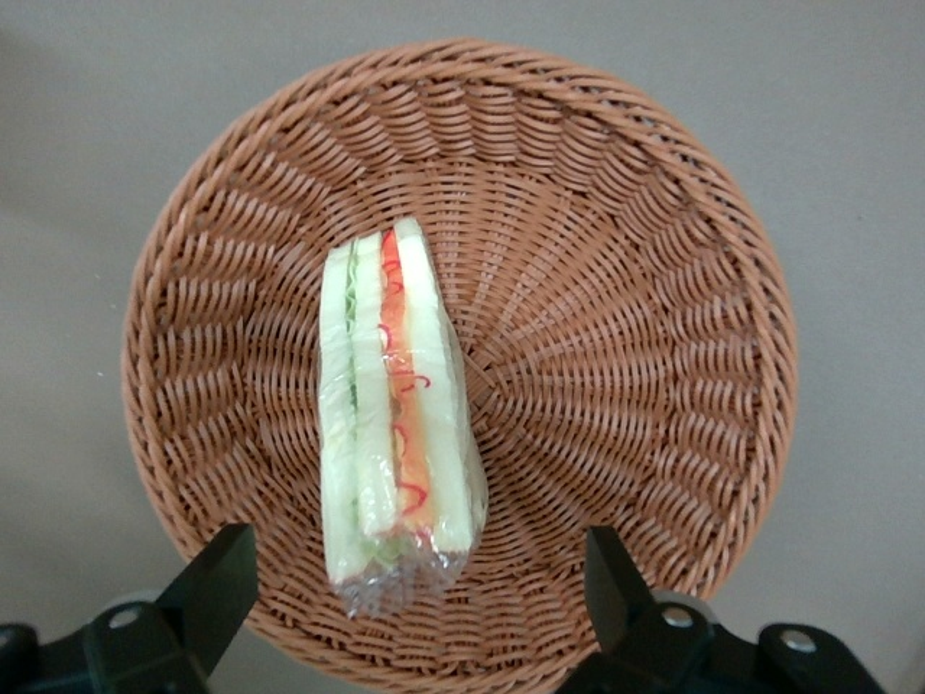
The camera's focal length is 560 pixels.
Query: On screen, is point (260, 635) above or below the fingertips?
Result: below
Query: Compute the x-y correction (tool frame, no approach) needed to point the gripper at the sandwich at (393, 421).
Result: left 1.3 centimeters, up 2.3 centimeters
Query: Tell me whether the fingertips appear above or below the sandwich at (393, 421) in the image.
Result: below
